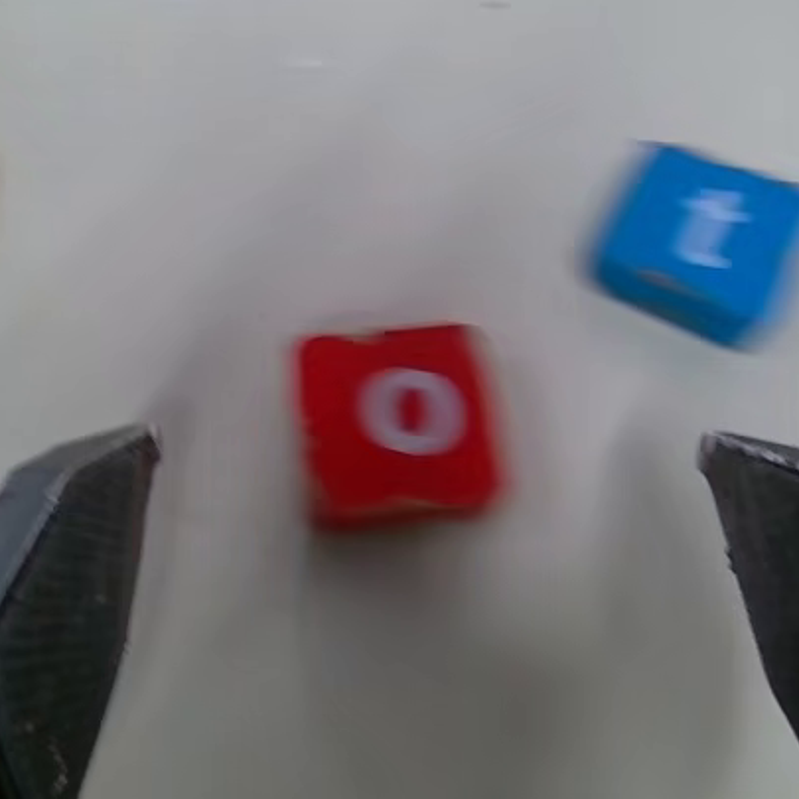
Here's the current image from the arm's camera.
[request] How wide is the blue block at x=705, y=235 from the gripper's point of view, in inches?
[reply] 1.2 in.
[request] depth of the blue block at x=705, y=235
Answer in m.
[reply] 0.130 m.
